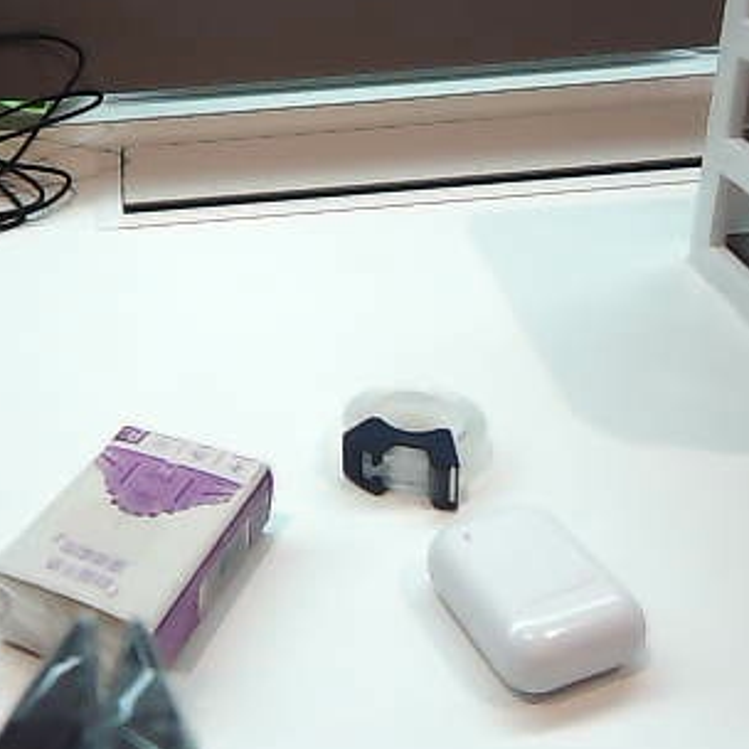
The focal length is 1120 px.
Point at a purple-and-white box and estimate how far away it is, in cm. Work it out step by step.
Location: (131, 538)
Opposite edges: (42, 657), (236, 454)
Apparent size = √((236 − 42)² + (657 − 454)²) = 281 px
Real size ≈ 8.0 cm
Depth = focal length × real size ÷ apparent size = 1120 × 8.0 ÷ 281 = 31.9 cm
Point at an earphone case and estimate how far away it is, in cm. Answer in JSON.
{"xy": [535, 595], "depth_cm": 29.7}
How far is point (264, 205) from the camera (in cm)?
57.5
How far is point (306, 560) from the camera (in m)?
0.342
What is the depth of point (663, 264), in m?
0.495
